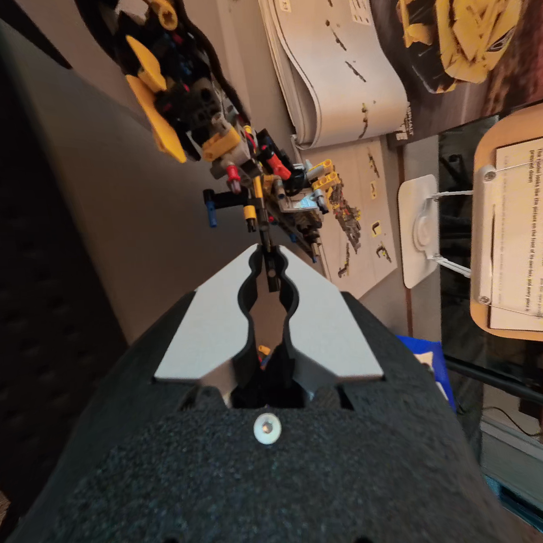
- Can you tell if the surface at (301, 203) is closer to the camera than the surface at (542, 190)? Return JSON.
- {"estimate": true}
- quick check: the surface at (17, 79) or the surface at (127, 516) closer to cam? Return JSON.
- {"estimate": "surface at (127, 516)"}
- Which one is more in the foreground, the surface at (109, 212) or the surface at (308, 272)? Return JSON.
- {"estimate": "surface at (308, 272)"}
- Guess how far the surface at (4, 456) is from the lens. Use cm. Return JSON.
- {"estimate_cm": 15.6}
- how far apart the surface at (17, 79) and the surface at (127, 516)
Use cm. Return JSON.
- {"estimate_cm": 25.6}
